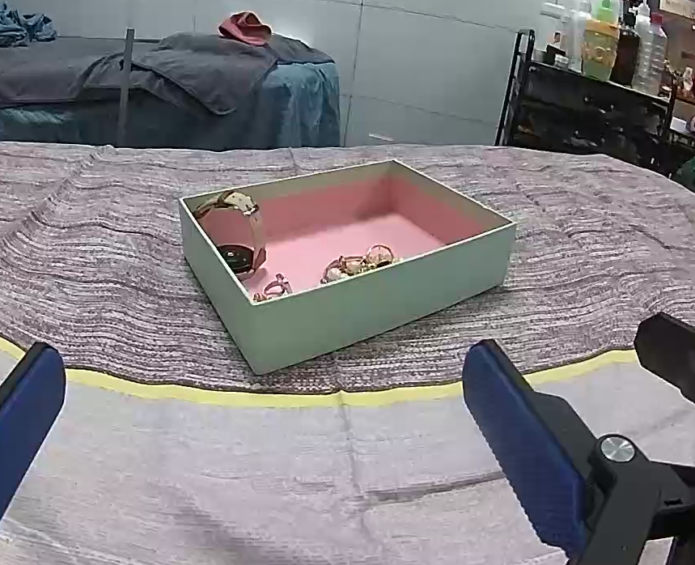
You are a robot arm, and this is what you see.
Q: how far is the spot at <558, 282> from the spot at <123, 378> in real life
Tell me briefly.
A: Roughly 31cm in a straight line.
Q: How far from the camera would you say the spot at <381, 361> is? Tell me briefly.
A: Around 29cm.
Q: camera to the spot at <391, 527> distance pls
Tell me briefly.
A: Roughly 19cm from the viewpoint.
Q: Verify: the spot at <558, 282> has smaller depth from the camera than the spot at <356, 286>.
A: no
